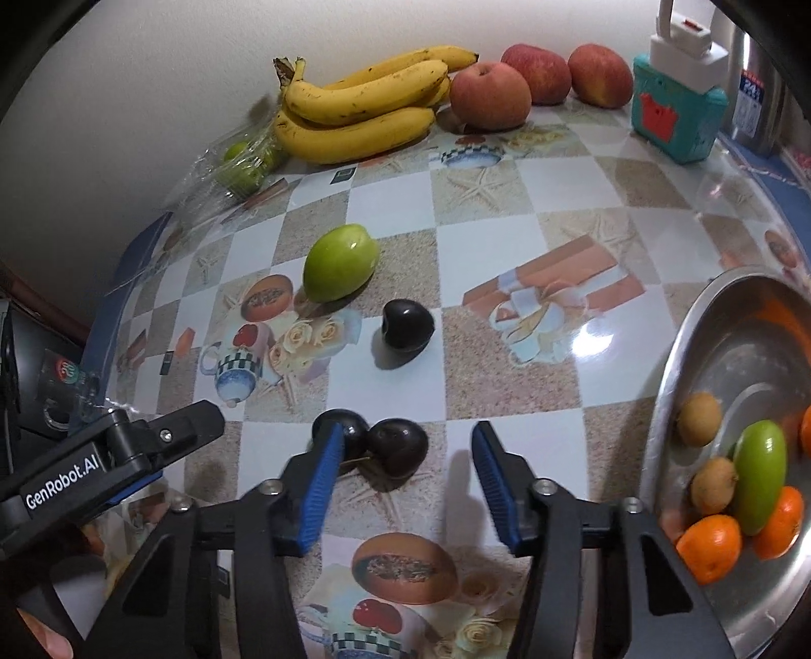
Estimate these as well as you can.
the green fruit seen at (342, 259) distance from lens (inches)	6.5
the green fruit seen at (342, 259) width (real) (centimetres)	5.0
